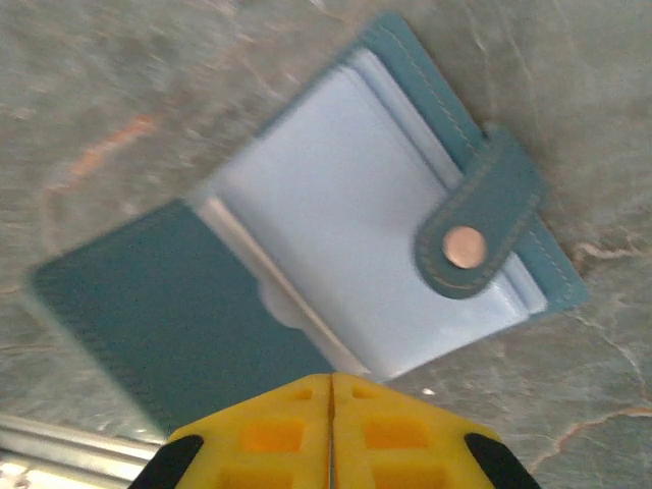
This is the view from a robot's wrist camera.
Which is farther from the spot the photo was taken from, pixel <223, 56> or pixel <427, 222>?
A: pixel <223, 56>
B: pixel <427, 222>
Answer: A
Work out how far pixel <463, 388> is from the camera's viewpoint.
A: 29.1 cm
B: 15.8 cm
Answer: B
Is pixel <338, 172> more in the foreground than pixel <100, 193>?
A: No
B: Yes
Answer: B
